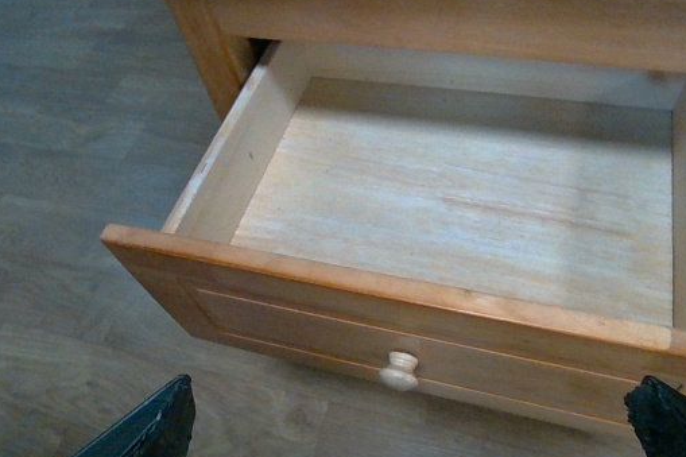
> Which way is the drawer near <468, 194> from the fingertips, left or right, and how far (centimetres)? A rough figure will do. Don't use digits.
Eight centimetres to the right.
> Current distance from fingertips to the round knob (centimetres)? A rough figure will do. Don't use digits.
Twenty-three centimetres.
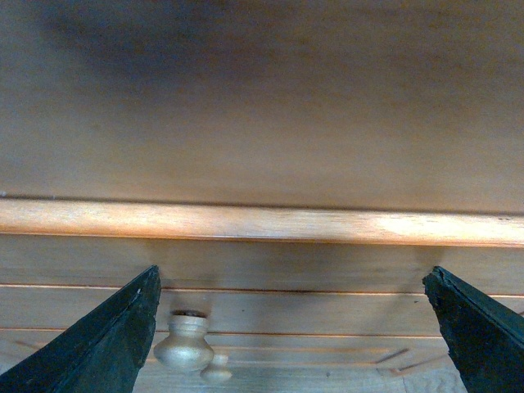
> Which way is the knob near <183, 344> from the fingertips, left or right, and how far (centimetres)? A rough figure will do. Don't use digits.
Four centimetres to the left.
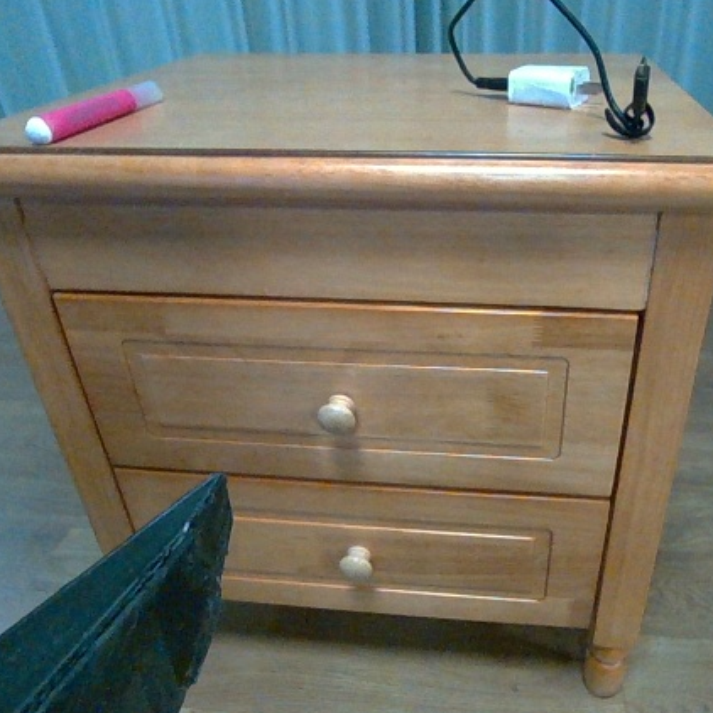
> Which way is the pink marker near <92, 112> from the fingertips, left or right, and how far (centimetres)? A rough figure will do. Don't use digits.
Twenty-three centimetres to the left.
